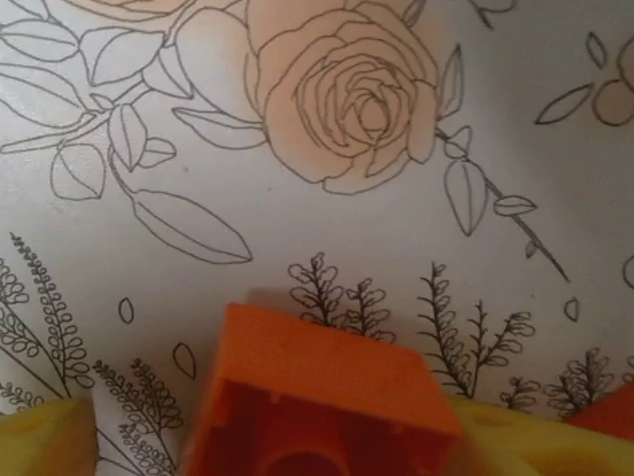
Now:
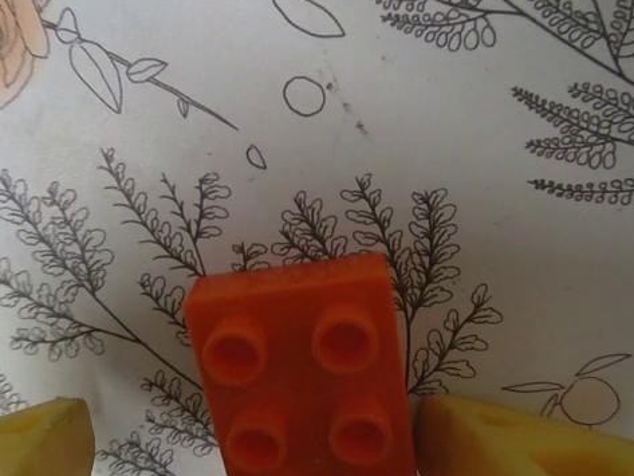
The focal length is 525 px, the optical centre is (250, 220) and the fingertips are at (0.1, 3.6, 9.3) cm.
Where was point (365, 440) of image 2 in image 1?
out of view
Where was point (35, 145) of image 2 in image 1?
[367, 239]
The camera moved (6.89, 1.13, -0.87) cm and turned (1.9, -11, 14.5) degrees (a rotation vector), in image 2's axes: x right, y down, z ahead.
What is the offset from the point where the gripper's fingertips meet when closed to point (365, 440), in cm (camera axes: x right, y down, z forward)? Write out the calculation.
In image 1: out of view, so can't triangulate
Depth by eye ≈ 8.0 cm
Right of the camera = (x - centre x) × depth / focal length = (365 - 250) × 8.0 / 525 = 1.8 cm
Down from the camera = (y - centre y) × depth / focal length = (440 - 220) × 8.0 / 525 = 3.4 cm
From the fingertips = (right, down, depth) - fingertips = (1.8, 3.4, 8.0) - (0.1, 3.6, 9.3) = (1.7, -0.2, -1.3) cm
Between the fingers? yes
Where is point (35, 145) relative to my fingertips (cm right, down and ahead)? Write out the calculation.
In image 1: (367, 239)
Lens distortion: small
With the camera's turn undone = (367, 239) rotated by (-1.9, 11, -14.5) degrees = (481, 213)
Parallax in x = 481 - 35 = 446 px
Pixels from centre = 481 - 250 = 231 px
Depth = (focal length × move right - pixels from centre × move ahead) / parallax = (525 × 6.89 - 231 × (-0.87)) / 446 = (3617.25 - (-200.97)) / 446 = 3818.22 / 446 = 8.6 cm
Right of the camera = (x - centre x) × depth / focal length = (35 - 250) × 8.6 / 525 = -3.5 cm
Down from the camera = (y - centre y) × depth / focal length = (145 - 220) × 8.6 / 525 = -1.2 cm
From the fingertips = (right, down, depth) - fingertips = (-3.5, -1.2, 8.6) - (0.1, 3.6, 9.3) = (-3.6, -4.8, -0.7) cm
Between the fingers? no
